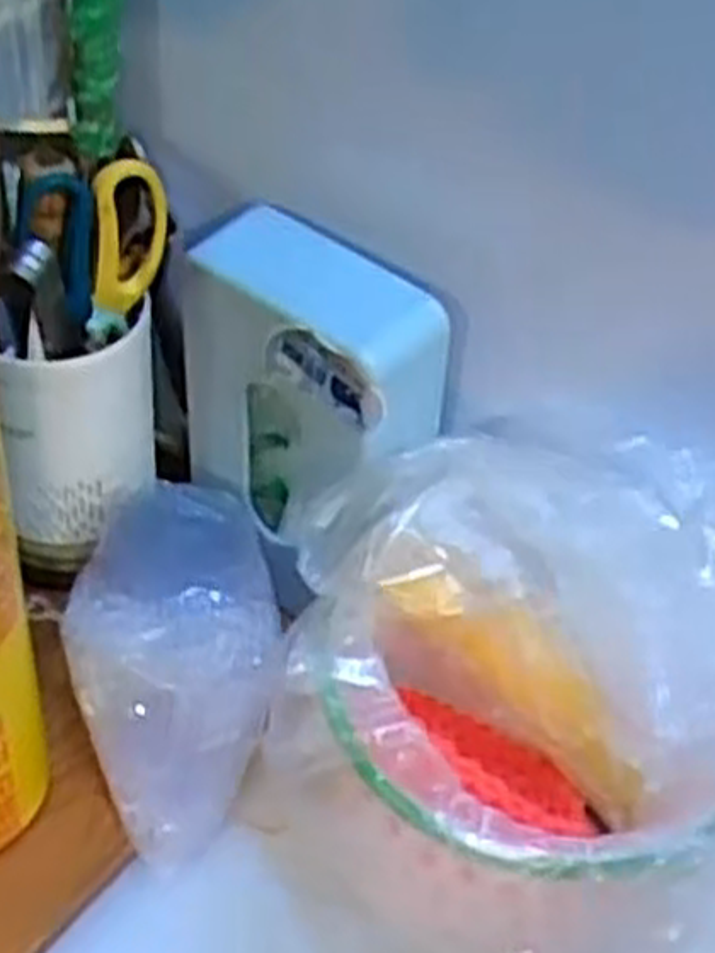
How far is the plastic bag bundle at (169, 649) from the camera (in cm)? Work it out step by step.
Endpoints: (117, 503), (222, 824)
True size ≈ 15.6 cm
Size in pixels = sqrt((222 - 117)^2 + (824 - 503)^2) = 338 px
Focal length ≈ 1340 px
Depth = focal length * true size / size in pixels = 1340 * 15.6 / 338 = 61.8 cm
